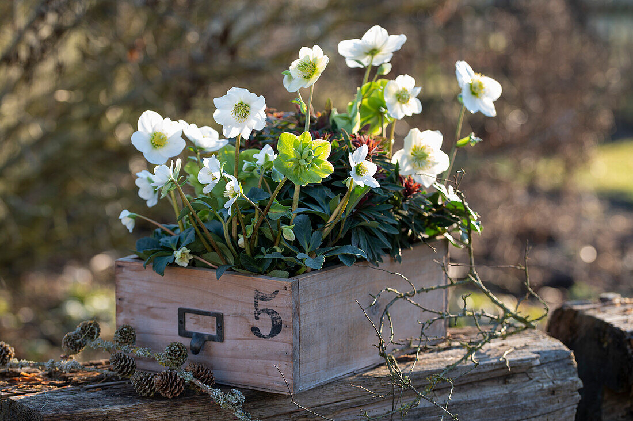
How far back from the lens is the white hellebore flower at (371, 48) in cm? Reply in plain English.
About 101.1 centimetres from the camera.
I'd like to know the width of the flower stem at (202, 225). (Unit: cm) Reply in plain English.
About 0.5 centimetres across.
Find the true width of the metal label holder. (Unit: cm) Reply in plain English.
5.5 centimetres
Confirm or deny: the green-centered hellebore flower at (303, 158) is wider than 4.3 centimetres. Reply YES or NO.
YES
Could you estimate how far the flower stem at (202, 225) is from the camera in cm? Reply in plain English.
Roughly 93.3 centimetres from the viewpoint.
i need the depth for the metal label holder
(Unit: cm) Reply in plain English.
It's about 96.8 centimetres away.
